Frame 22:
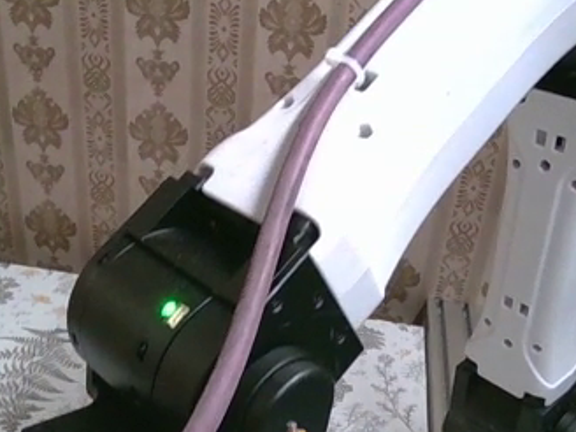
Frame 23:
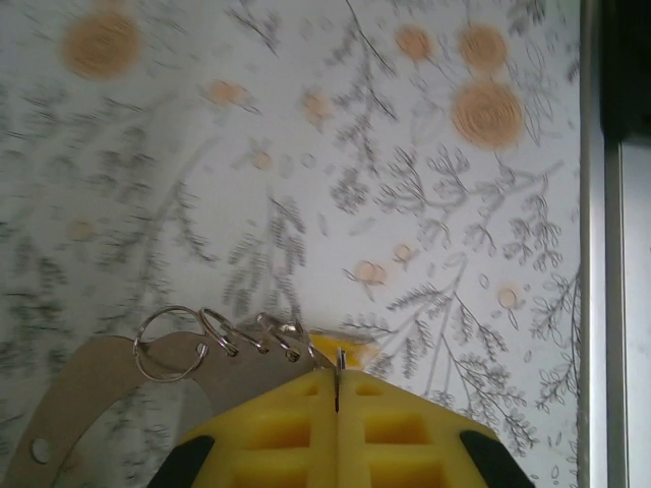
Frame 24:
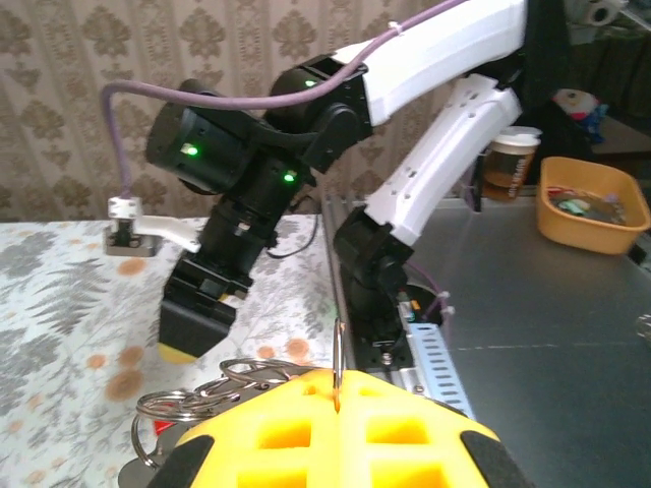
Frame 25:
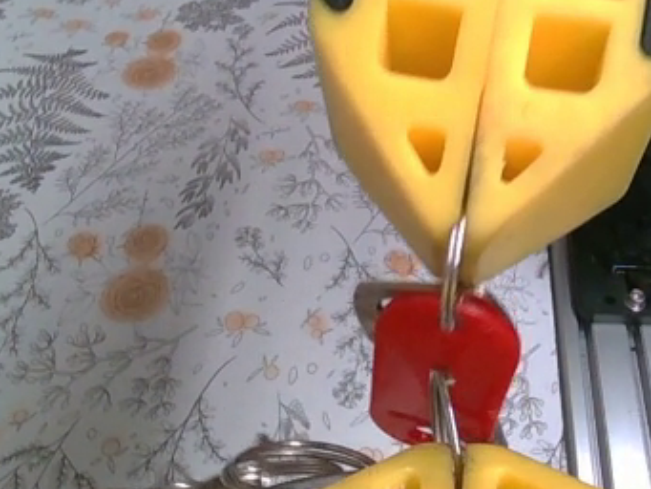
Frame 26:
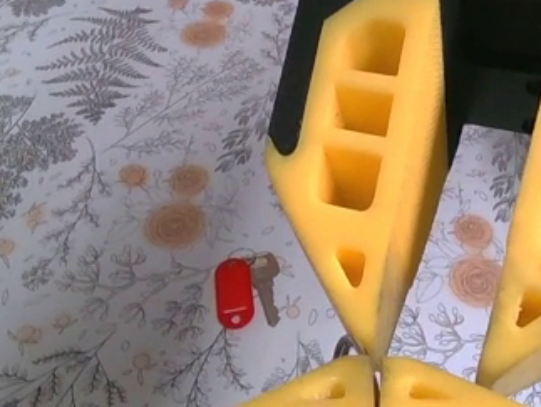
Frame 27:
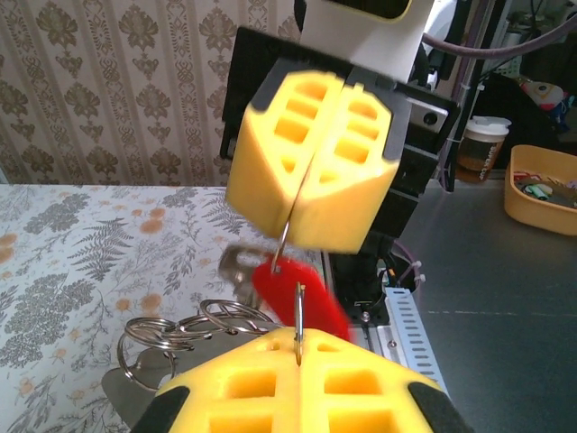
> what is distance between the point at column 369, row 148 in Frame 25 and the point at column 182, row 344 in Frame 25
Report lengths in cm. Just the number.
36.9
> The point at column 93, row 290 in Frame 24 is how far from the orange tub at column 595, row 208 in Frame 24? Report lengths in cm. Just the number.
88.8
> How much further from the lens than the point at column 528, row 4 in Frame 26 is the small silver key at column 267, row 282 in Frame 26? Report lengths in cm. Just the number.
29.1
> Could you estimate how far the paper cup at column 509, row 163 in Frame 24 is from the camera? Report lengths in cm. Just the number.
75.5
